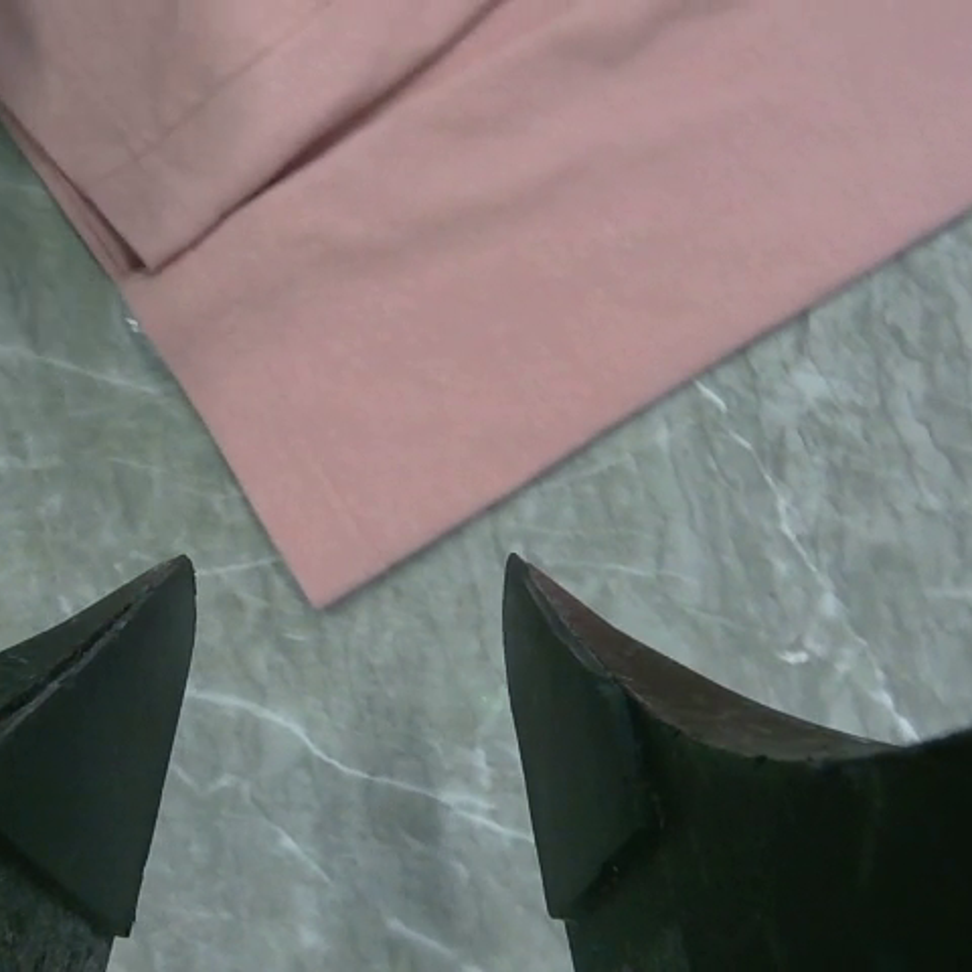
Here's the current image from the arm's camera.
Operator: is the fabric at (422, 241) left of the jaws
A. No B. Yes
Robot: A.
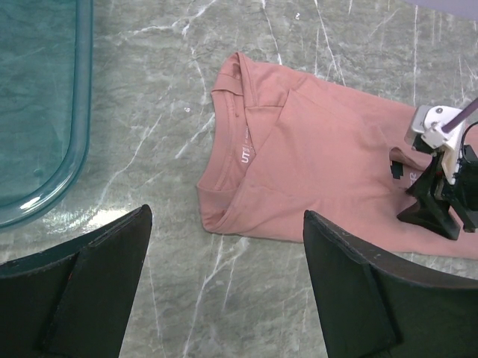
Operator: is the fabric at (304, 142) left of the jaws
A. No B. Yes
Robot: A.
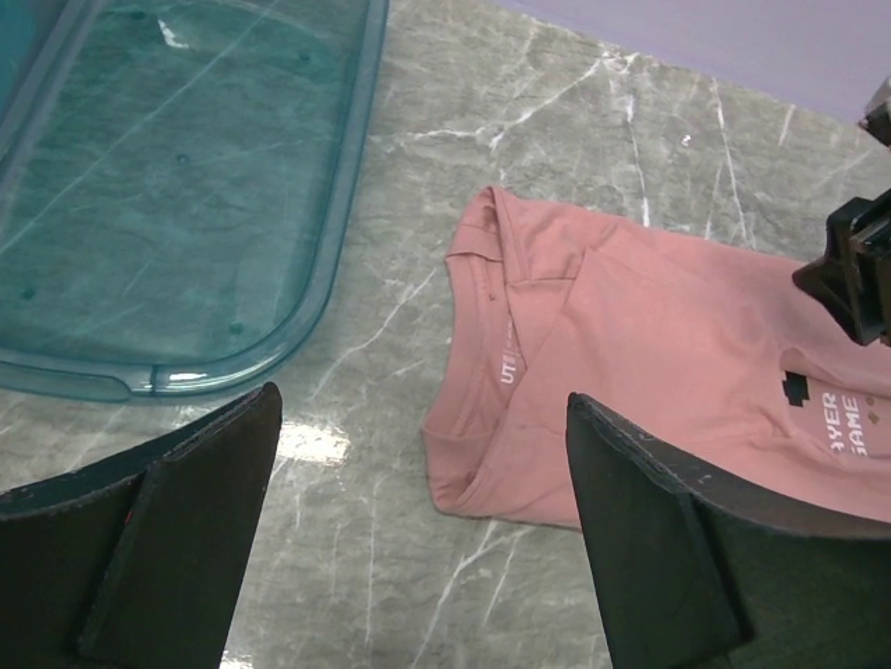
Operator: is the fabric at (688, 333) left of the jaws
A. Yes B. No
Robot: B.
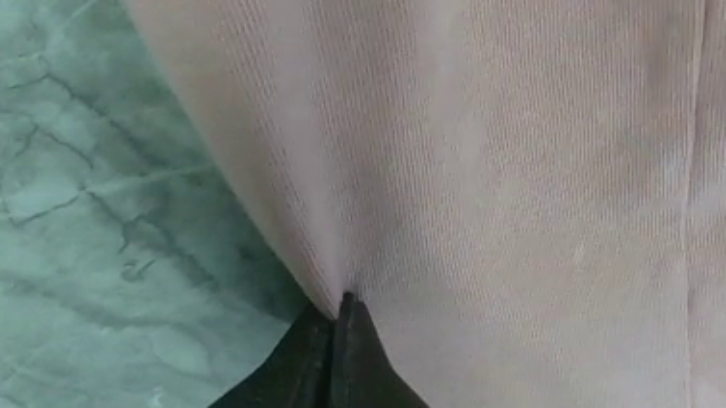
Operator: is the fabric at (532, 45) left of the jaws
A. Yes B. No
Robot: B.
